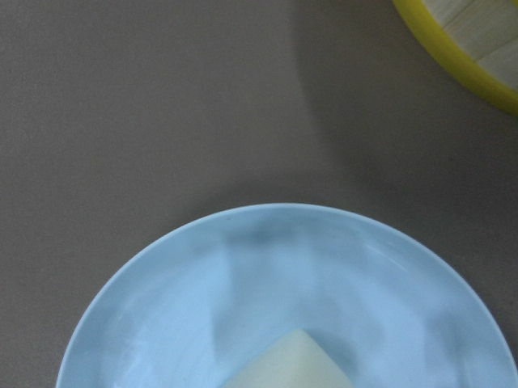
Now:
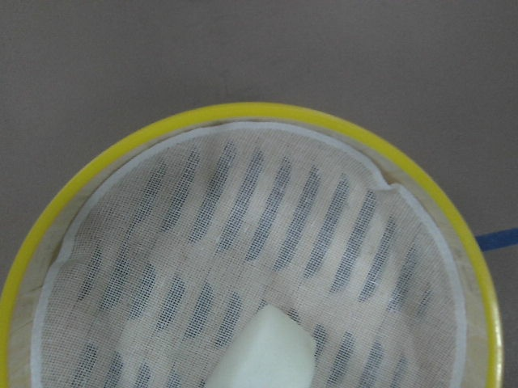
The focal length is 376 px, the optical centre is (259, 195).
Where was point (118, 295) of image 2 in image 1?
out of view
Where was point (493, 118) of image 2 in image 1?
out of view
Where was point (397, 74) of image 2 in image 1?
out of view
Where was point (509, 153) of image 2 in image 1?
out of view
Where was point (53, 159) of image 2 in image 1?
out of view
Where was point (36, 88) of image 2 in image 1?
out of view
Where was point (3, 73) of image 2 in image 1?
out of view
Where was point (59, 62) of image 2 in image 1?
out of view
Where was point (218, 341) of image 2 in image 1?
out of view
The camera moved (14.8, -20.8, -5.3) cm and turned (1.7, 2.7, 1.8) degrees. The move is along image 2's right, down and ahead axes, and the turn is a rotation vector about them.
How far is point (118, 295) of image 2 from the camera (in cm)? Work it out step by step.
In image 1: out of view, so can't triangulate
Depth by eye ≈ 19.3 cm
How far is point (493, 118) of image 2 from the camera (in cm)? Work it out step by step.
In image 1: out of view, so can't triangulate
Depth by eye ≈ 21.8 cm
